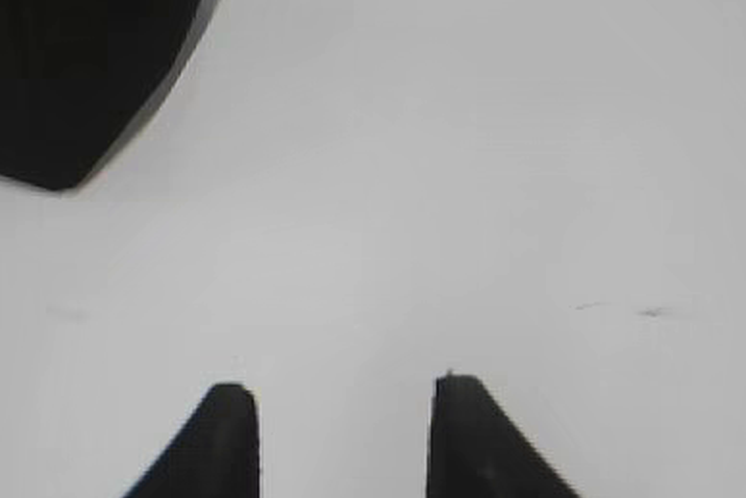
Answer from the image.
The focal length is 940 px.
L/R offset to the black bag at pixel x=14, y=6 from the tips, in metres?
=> 0.119 metres to the left.
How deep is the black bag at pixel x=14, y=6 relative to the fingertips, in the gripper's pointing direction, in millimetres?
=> Roughly 264 millimetres.
